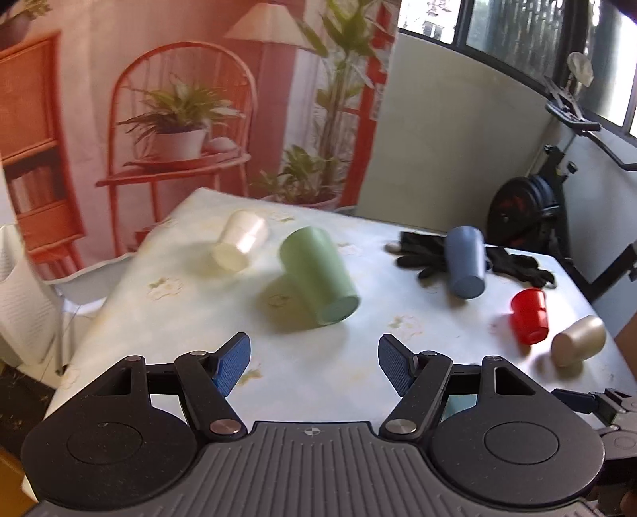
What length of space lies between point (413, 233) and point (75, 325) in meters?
1.026

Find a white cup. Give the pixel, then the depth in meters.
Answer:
(241, 241), 0.347 meters

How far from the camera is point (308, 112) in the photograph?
2.675 ft

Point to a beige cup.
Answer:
(579, 340)

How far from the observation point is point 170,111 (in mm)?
596

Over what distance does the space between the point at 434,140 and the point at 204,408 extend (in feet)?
4.760

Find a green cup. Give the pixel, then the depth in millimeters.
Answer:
(319, 275), 313 millimeters

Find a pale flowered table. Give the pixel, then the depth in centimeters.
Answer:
[358, 358], 29.9 centimeters

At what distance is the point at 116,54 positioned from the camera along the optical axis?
1.366 feet

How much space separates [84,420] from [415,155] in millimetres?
1459

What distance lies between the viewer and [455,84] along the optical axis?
3.391ft

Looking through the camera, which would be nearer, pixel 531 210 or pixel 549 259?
pixel 549 259

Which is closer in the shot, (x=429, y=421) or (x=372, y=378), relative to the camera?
(x=429, y=421)

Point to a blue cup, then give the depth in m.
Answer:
(465, 263), 0.385 m

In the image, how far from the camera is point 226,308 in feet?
1.058

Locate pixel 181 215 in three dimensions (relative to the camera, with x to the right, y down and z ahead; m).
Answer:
(-0.221, -0.090, 0.459)

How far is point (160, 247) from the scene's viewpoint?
382mm

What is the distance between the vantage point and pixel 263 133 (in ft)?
2.591

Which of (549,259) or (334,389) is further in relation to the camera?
(549,259)

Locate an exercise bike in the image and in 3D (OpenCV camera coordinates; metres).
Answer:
(534, 199), at (0.956, -0.301, 0.994)

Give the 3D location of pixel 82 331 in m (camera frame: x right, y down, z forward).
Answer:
(-0.751, 0.204, 0.737)

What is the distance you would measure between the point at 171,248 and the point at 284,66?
2.011 ft

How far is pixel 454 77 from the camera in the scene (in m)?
1.012
